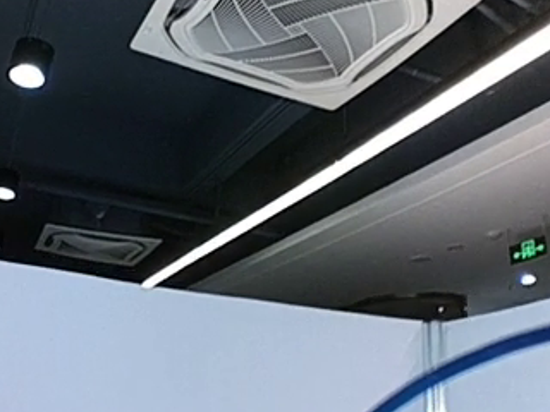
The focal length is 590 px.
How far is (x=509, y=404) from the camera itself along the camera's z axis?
2.677 ft

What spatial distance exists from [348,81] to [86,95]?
6.923ft

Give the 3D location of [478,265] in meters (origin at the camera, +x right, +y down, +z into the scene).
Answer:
(1.566, 0.455, 4.315)

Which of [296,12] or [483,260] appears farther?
[483,260]

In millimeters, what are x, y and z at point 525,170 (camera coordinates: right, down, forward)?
(1298, -183, 2857)

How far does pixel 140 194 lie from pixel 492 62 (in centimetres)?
303.9

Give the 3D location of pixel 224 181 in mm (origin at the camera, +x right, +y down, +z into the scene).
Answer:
(-367, -181, 4240)

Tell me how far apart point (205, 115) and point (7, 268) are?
3.264 m

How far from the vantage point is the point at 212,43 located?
2.082 m

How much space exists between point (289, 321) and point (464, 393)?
328 mm

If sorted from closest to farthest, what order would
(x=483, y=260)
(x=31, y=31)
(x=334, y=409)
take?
1. (x=334, y=409)
2. (x=31, y=31)
3. (x=483, y=260)

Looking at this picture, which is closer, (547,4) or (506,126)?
(547,4)

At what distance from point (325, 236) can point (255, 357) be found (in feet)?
10.275

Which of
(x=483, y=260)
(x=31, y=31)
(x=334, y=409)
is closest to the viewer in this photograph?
(x=334, y=409)

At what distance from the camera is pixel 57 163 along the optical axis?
424.8cm

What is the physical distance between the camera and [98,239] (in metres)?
4.586

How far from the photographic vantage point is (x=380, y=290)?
5.178 meters

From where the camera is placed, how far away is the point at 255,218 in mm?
3585

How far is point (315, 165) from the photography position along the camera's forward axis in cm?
306.0

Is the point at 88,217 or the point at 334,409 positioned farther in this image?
the point at 88,217

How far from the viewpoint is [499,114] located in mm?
2642

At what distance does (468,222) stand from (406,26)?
6.270 ft

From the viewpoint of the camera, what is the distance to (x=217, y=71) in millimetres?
2251
